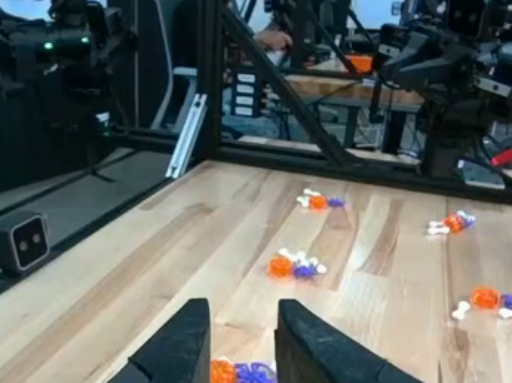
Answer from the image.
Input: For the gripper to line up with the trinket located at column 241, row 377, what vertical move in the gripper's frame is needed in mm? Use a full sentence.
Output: The gripper's vertical error to the trinket located at column 241, row 377, expressed in its own frame, is 148 mm down.
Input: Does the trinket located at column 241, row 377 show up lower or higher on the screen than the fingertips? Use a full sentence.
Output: The trinket located at column 241, row 377 is lower in the image.
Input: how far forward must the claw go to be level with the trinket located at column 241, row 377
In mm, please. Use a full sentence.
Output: In the pointing direction, the distance still to close between the jaws and the trinket located at column 241, row 377 is 187 mm.
